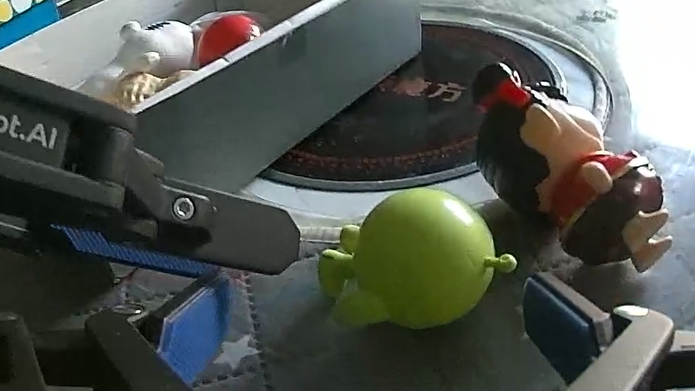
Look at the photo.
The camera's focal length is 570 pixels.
Prompt: Tell me: right or left, which way does the red toy at x=227, y=32 have to move to be centred across the width of the photo?
A. right B. left
Response: A. right

Prompt: Is the green round toy at x=418, y=263 less than 10 cm wide?
A. Yes B. No
Response: A. Yes

Prompt: Say whether the green round toy at x=418, y=263 appears up or down from the red toy at x=227, y=32 in the image.
A. up B. down
Response: B. down

Prompt: Across the image, toward the red toy at x=227, y=32, which way does the grey cardboard box at x=342, y=14 need to go? Left or right?
A. right B. left
Response: B. left

Prompt: From the viewpoint of the camera, is the red toy at x=227, y=32 to the right or left of the green round toy at x=418, y=263?
A. left B. right
Response: A. left

Prompt: Which vertical direction in the frame gets the green round toy at x=418, y=263 over to the grey cardboard box at x=342, y=14?
A. down B. up
Response: B. up

Prompt: which direction in depth does the red toy at x=227, y=32 travel to get to the green round toy at x=418, y=263: farther from the camera or closer to it?
A. closer B. farther
Response: A. closer

